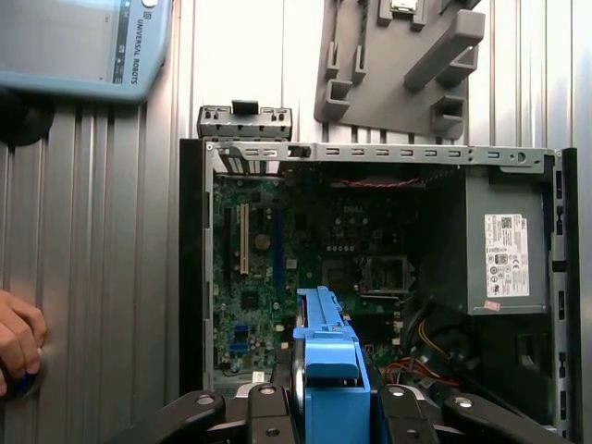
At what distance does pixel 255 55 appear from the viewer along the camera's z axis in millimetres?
487

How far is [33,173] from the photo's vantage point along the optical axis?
17.99 inches

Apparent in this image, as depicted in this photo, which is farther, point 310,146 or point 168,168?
point 168,168

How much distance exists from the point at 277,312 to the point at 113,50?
0.378 m

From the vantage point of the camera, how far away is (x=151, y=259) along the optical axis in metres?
0.466

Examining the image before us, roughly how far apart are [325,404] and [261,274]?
0.349m

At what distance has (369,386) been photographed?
4.75 inches

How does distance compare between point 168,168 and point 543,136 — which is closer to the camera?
point 168,168

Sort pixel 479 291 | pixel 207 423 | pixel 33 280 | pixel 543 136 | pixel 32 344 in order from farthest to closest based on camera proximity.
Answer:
pixel 543 136, pixel 33 280, pixel 32 344, pixel 479 291, pixel 207 423

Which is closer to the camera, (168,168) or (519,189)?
(519,189)

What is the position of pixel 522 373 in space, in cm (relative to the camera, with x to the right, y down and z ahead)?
(24.6, 15.9, 39.4)

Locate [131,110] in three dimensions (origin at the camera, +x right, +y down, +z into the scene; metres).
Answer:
(-0.212, -0.150, 0.469)

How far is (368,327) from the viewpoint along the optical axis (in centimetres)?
47.0

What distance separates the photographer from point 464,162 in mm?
326

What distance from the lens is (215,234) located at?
17.94 inches

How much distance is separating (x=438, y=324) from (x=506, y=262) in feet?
0.587

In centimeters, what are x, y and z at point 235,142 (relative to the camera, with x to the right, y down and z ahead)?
(-5.1, -7.0, 30.7)

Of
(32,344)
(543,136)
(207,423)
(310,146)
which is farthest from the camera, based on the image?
(543,136)

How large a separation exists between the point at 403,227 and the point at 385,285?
0.080 meters

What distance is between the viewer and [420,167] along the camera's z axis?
33.4 centimetres

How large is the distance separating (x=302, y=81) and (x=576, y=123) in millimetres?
400

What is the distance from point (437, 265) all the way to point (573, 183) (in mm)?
147

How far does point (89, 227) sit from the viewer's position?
18.15 inches
